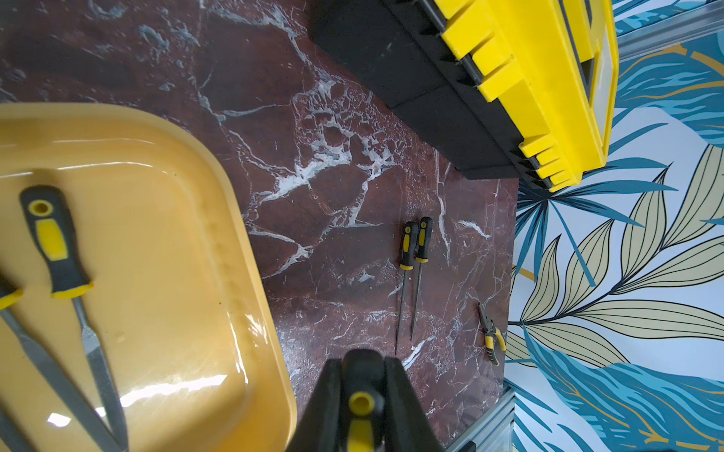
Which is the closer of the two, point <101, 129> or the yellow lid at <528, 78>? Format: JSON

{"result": "point <101, 129>"}

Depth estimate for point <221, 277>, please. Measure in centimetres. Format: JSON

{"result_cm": 20.6}

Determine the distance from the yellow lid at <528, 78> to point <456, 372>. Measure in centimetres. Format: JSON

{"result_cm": 45.2}

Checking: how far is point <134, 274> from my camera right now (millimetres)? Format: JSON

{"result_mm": 174}

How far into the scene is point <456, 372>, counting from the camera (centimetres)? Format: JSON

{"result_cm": 46.6}

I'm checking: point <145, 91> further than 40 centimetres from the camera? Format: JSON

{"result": false}

